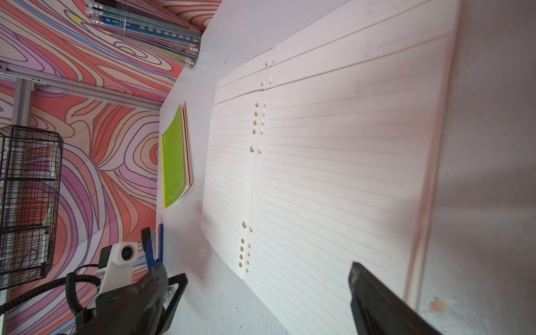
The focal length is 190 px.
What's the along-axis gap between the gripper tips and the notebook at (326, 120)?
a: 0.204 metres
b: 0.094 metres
b

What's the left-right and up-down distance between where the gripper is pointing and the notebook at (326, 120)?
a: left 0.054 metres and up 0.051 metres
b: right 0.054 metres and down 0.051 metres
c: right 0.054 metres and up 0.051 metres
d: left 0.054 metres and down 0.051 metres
c

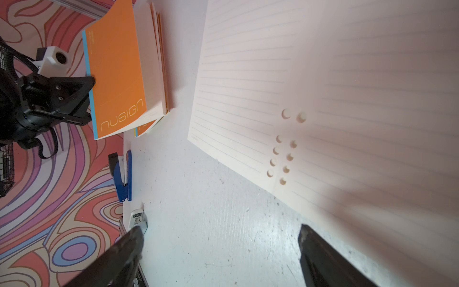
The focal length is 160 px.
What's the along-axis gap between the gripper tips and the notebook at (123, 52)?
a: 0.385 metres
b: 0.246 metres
b

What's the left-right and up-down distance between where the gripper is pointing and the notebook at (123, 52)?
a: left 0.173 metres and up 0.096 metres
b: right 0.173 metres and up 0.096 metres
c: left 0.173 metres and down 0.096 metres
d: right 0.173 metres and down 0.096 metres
a

